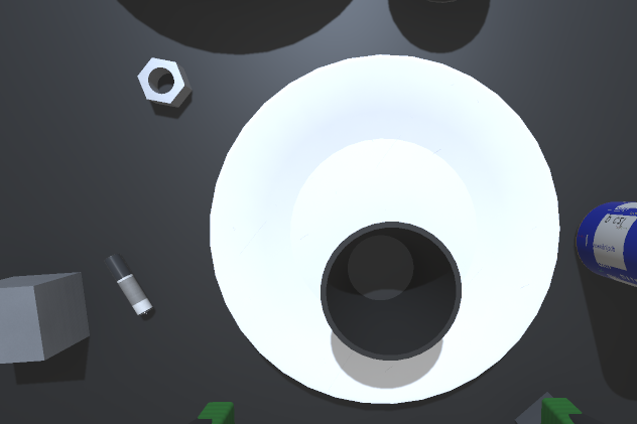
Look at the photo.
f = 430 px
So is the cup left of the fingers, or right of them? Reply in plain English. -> Right, judging by the image.
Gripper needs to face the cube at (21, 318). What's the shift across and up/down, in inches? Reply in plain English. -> That's 8.2 inches left and 0.1 inches up.
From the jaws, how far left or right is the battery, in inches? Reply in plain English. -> Maybe 6.4 inches left.
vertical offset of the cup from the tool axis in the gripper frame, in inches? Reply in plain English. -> Move 0.3 inches up.
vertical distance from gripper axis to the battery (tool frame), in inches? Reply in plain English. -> You need 0.6 inches up.
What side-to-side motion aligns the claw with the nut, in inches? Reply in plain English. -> Close to 5.5 inches left.
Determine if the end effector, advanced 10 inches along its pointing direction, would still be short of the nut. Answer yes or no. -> No
